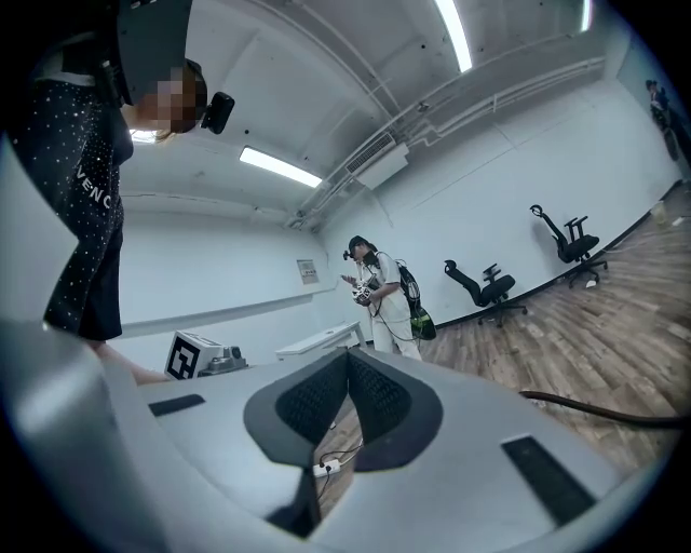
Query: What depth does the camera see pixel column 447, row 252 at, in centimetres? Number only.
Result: 253
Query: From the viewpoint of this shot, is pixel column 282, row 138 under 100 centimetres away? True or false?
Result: false
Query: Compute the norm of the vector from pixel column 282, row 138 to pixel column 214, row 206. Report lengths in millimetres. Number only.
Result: 1636
